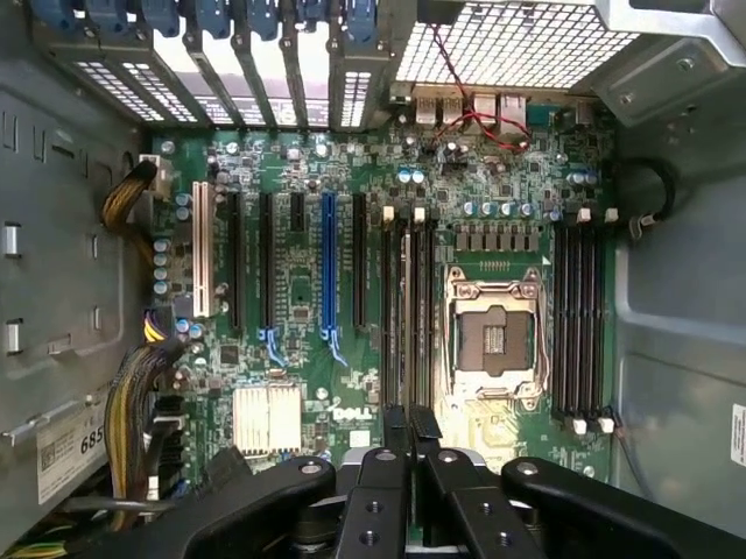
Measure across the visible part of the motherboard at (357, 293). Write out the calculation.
Physical span ≈ 32.1 cm
Edge pixels: (154, 294), (612, 292)
Span in the image = √((612 − 154)² + (294 − 292)²) = 458 px
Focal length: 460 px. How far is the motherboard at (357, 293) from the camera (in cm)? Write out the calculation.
Distance = focal length × physical span ÷ span in the image = 460 × 32.1 ÷ 458 = 32.2 cm
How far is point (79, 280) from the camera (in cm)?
22.8
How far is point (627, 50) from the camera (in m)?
0.233
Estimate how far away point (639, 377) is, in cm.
31.0
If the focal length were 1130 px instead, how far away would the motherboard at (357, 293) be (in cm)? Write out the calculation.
Distance = focal length × physical span ÷ span in the image = 1130 × 32.1 ÷ 458 = 79.2 cm
